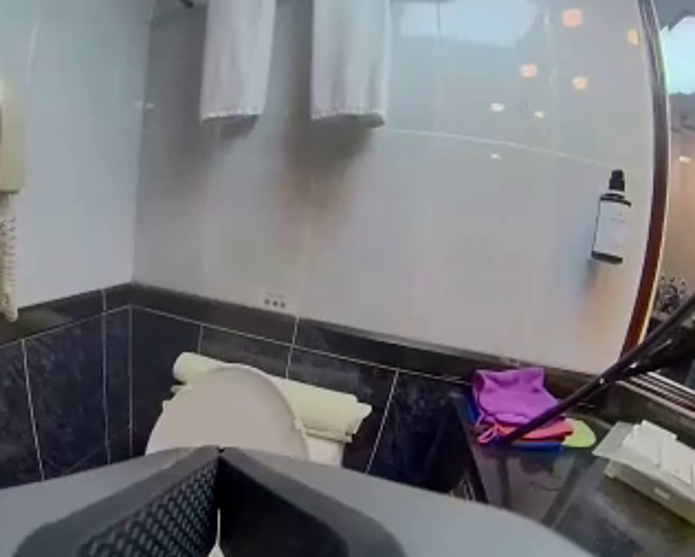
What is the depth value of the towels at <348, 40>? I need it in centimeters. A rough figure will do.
approx. 55 centimeters
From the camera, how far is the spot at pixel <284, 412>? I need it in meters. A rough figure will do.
approx. 0.55 meters
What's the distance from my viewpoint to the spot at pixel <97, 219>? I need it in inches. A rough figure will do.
approx. 24 inches
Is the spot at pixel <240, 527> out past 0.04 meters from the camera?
yes
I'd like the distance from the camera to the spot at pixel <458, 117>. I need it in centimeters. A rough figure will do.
approx. 64 centimeters
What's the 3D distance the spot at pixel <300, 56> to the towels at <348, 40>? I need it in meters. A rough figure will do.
approx. 0.15 meters
